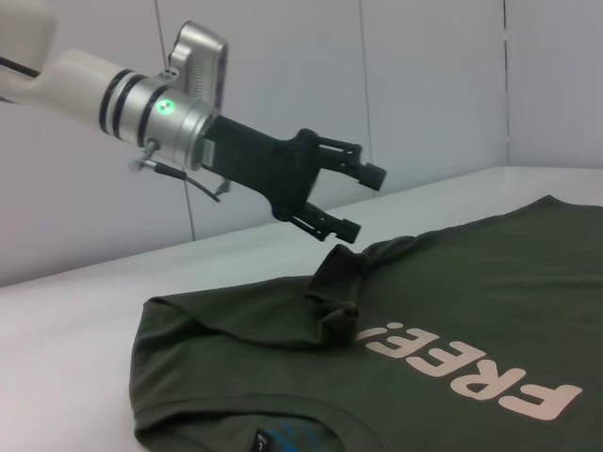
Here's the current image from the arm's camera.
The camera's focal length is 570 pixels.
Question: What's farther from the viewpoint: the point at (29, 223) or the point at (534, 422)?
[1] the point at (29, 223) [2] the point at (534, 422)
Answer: 1

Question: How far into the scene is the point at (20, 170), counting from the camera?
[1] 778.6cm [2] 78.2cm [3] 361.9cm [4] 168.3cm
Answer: 2

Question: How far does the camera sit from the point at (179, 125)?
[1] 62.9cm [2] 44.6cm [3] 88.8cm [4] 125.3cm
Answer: 2

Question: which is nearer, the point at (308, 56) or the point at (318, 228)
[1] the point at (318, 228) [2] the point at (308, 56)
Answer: 1

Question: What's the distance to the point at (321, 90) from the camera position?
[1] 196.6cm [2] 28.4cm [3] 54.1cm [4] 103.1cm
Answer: 4

